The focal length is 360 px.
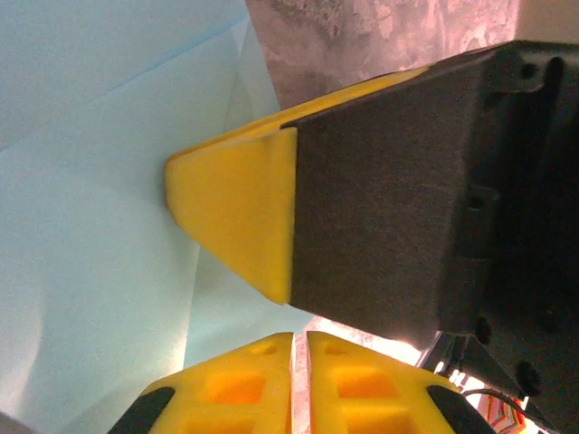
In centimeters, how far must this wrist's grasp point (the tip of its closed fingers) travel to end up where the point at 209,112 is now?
6.7

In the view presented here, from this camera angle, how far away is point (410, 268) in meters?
0.068

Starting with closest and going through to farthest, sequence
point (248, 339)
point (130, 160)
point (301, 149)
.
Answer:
point (301, 149) → point (130, 160) → point (248, 339)

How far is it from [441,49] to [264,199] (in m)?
0.174

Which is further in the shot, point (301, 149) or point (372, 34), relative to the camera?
point (372, 34)

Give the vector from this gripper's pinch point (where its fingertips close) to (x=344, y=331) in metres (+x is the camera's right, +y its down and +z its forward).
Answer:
(0.024, 0.022, 0.086)

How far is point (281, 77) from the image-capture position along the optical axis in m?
0.110

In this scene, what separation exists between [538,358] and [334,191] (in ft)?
0.171

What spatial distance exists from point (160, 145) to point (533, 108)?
0.081m

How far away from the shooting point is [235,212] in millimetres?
70

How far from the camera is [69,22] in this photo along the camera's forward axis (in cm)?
6.7

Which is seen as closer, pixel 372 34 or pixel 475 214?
pixel 475 214

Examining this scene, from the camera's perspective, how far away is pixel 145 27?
77 millimetres

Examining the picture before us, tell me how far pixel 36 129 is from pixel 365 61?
0.116 metres

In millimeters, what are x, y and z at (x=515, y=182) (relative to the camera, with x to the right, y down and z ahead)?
(46, -7, 73)

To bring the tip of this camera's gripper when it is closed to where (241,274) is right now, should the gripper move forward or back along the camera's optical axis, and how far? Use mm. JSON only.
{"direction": "back", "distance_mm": 19}

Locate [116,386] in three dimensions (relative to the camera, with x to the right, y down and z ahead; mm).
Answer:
(-46, 44, 91)

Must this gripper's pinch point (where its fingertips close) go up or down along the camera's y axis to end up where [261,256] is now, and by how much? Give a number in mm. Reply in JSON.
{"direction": "up", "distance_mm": 28}

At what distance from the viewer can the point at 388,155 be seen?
0.199 feet

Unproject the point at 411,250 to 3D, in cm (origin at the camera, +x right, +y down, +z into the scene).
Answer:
(2.2, 0.6, 6.7)

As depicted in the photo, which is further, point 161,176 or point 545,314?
point 161,176

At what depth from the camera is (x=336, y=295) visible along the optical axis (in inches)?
2.74

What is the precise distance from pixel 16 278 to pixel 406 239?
76 millimetres

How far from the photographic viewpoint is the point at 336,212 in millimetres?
64

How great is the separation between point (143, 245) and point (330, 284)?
4.9 cm

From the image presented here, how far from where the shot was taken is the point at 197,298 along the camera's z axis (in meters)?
0.105

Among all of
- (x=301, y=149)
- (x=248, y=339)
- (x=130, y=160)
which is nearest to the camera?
(x=301, y=149)
